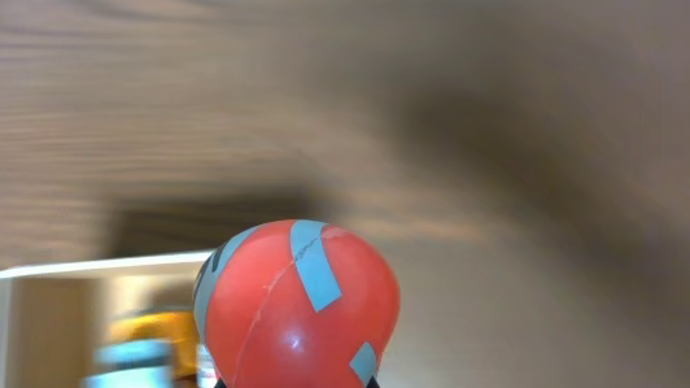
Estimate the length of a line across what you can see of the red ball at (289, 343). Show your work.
True size ~ 3.5 cm
Edges: (205, 343), (387, 343)
Size in pixels = 387 - 205 = 182 px
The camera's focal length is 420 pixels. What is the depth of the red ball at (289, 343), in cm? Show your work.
Depth = focal length * true size / size in pixels = 420 * 3.5 / 182 = 8.1 cm
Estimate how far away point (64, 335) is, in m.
0.305
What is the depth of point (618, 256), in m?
0.297
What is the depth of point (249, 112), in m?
0.354
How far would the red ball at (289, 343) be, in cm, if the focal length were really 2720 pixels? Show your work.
Depth = focal length * true size / size in pixels = 2720 * 3.5 / 182 = 52.3 cm
